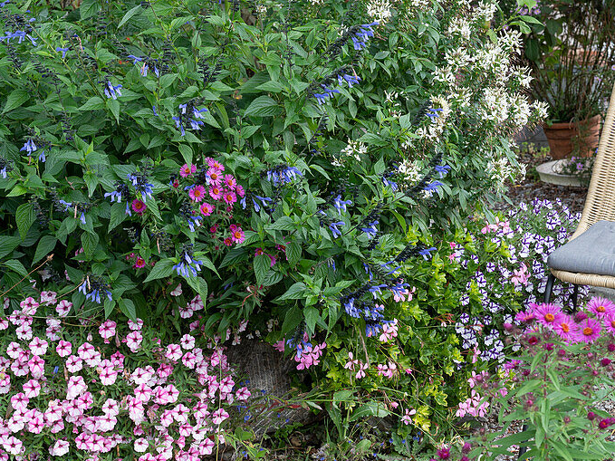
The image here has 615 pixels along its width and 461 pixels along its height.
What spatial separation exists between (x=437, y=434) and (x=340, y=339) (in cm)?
46

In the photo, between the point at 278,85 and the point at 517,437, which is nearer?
the point at 517,437

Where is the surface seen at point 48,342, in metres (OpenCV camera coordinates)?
(-0.59, 0.26, 1.84)

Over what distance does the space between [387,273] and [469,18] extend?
1036mm

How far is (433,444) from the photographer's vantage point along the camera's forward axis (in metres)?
2.21

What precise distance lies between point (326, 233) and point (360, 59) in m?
0.54

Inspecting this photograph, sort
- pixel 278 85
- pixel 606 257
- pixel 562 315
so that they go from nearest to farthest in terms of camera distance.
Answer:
pixel 562 315, pixel 278 85, pixel 606 257

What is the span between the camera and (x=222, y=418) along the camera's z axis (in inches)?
78.2

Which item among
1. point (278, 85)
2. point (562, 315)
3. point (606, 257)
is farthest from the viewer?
point (606, 257)

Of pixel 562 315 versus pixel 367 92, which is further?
pixel 367 92

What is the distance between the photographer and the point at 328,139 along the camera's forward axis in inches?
84.4

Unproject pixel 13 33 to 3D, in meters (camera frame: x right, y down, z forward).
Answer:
(-0.65, -0.43, 1.76)

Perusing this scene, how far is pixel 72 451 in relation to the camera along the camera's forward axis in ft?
6.07

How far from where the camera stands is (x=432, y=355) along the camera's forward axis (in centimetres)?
223

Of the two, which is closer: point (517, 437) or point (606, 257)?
point (517, 437)

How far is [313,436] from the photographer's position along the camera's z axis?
7.62 feet

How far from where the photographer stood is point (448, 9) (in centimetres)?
246

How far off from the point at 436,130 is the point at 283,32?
1.59 ft

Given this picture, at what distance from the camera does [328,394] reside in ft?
7.03

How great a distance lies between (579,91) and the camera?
5.26 m

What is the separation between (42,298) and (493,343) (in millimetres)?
1254

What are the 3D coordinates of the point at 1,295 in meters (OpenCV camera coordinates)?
(-0.68, 0.14, 1.79)

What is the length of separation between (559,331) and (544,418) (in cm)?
16
